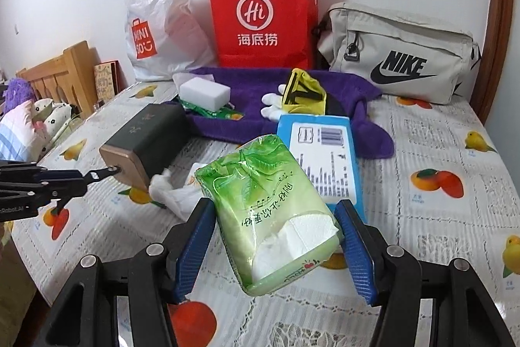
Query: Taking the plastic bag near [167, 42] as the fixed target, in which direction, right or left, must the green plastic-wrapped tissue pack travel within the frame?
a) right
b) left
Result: b
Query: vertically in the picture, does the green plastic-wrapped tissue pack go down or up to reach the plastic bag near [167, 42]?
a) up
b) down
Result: a
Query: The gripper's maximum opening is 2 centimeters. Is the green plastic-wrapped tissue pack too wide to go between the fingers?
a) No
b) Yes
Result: b
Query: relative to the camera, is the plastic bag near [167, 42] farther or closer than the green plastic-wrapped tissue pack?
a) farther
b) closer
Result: a
